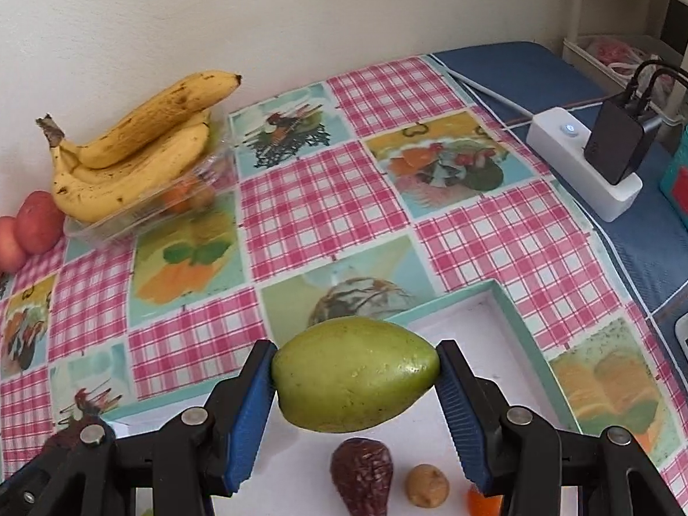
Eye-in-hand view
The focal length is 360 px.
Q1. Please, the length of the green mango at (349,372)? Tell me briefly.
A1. 0.049 metres or so.

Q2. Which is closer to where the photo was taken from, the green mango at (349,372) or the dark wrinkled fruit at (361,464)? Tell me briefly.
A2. The green mango.

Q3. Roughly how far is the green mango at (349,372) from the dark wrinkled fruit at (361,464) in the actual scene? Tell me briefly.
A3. About 0.092 metres.

